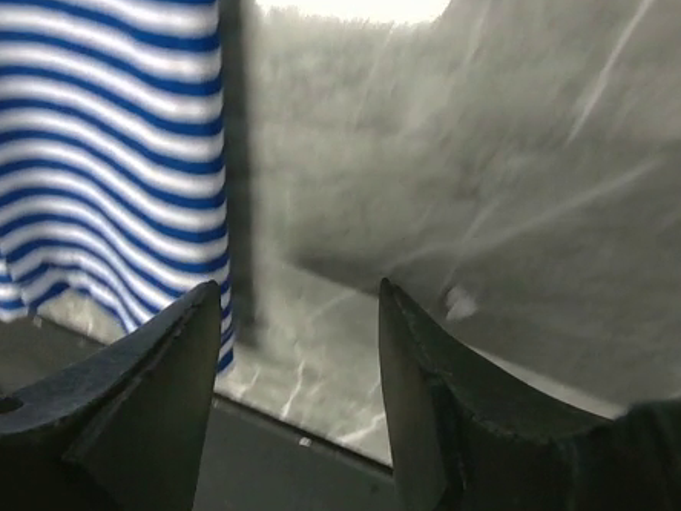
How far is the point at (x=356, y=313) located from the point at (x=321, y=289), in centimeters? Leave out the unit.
1.1
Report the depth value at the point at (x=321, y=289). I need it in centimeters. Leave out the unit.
16.1
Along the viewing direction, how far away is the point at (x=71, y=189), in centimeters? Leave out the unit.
17.2
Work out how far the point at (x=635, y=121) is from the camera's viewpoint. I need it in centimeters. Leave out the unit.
10.2
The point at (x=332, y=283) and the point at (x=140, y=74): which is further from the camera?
point at (x=332, y=283)
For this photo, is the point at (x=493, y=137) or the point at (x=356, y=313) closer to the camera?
point at (x=493, y=137)
